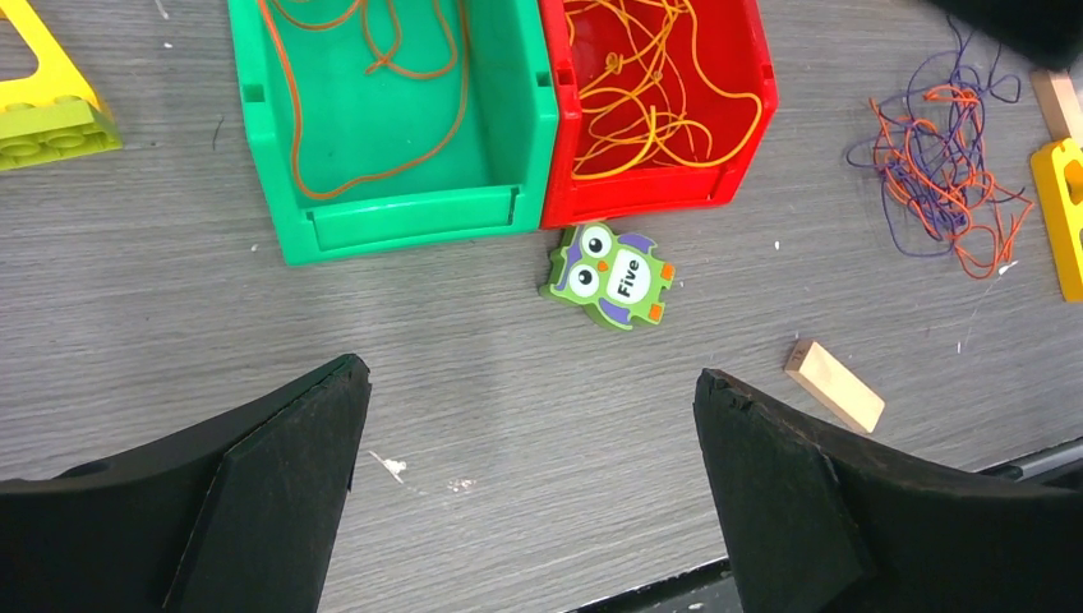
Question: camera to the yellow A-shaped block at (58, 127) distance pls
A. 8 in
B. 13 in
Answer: A

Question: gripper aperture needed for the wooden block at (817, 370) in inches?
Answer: 1 in

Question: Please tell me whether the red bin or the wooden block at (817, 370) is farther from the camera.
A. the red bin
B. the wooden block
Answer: B

